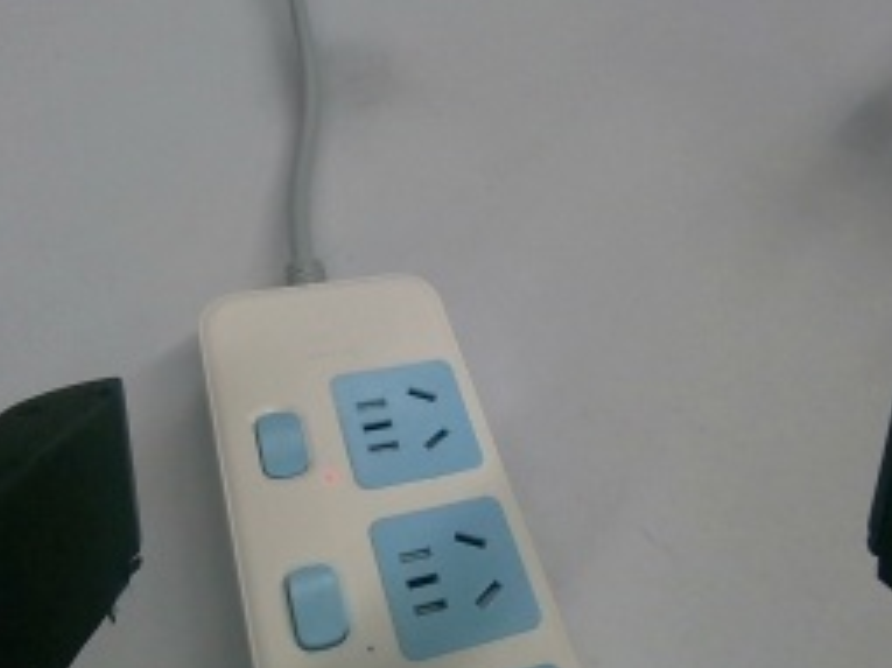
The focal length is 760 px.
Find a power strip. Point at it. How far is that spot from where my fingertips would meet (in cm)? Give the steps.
Where the fingertips would meet: pixel (498, 404), depth ~ 11.4 cm
Power strip: pixel (414, 666), depth ~ 16.9 cm
Forward = object depth - fingertip depth = 16.9 - 11.4 = 5.5 cm
Right of the fingertips ~ -1.4 cm
Down from the fingertips ~ 6.2 cm
Distance = sqrt(forward**2 + right**2 + down**2) = sqrt(5.5**2 + (-1.4)**2 + 6.2**2) = 8.4 cm
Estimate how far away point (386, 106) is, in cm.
31.6
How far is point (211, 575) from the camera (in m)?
0.200
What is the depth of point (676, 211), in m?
0.310
